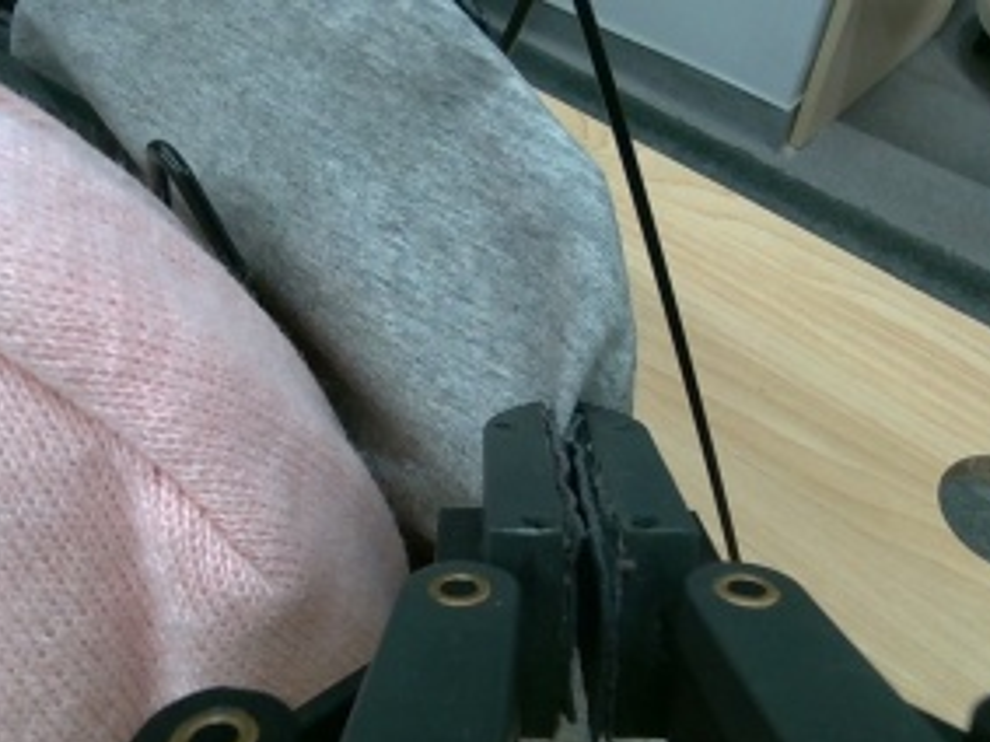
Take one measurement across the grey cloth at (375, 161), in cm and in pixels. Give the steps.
Physical size ≈ 6.1 cm
Edge pixels: (252, 264), (503, 57)
Size in the image = √((503 − 252)² + (264 − 57)²) = 325 px
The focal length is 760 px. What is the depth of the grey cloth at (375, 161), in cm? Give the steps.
Depth = focal length × physical size ÷ size in the image = 760 × 6.1 ÷ 325 = 14.3 cm
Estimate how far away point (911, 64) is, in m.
1.514
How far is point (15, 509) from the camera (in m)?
0.078
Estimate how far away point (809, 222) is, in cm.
124.8
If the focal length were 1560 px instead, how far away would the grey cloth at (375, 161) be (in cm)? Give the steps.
Depth = focal length × physical size ÷ size in the image = 1560 × 6.1 ÷ 325 = 29.3 cm
